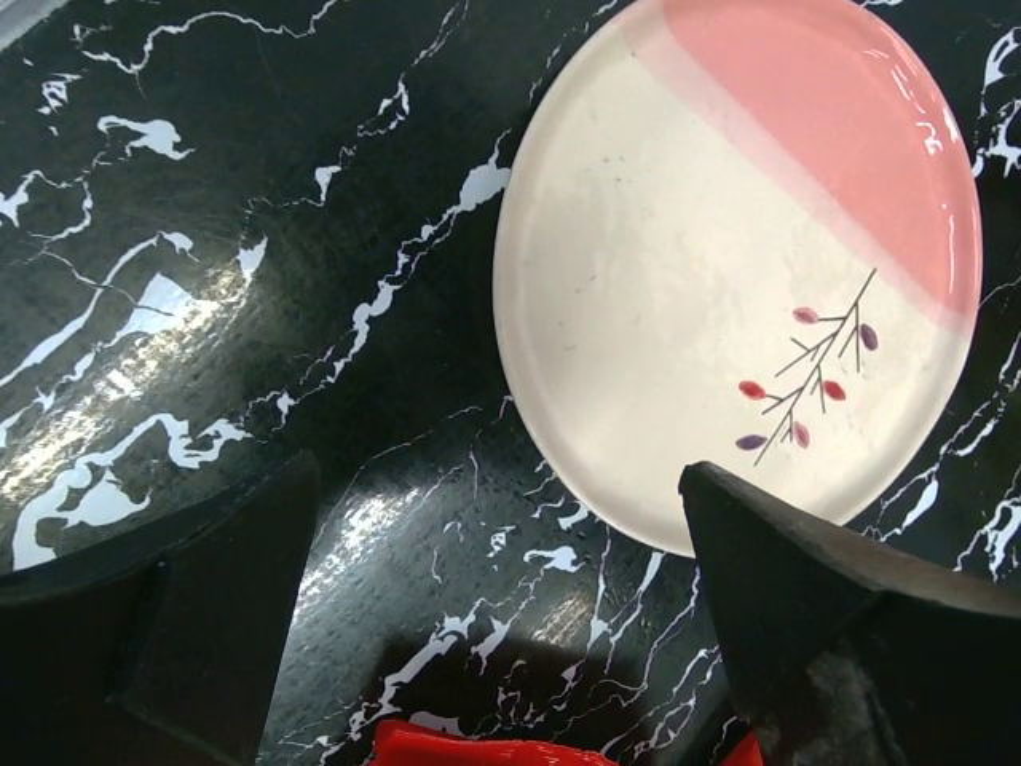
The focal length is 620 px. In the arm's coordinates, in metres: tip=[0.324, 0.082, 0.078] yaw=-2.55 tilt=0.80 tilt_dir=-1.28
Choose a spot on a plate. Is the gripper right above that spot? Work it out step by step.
Plate: at (739, 264)
Going straight down, the gripper lands at: (448, 424)
Error right in the image ≈ 0.105 m
Error up in the image ≈ 0.058 m
Image right, in the arm's axes = (cos(yaw), sin(yaw)) = (cos(-2.55), sin(-2.55)) = (-0.830, -0.558)
Image up, in the arm's axes = (-sin(yaw), cos(yaw)) = (0.558, -0.830)
Move = error right * image right + error up * image up = 0.105 * (-0.830, -0.558) + 0.058 * (0.558, -0.830) = (-0.055, -0.107) m
New position = tip + move = (0.324, 0.082) + (-0.055, -0.107) = (0.269, -0.025) m
Length of the move = sqrt((-0.055)^2 + (-0.107)^2) = 0.120 m
Lined up (within 0.02 m)? 0.120 >= 0.02, so no
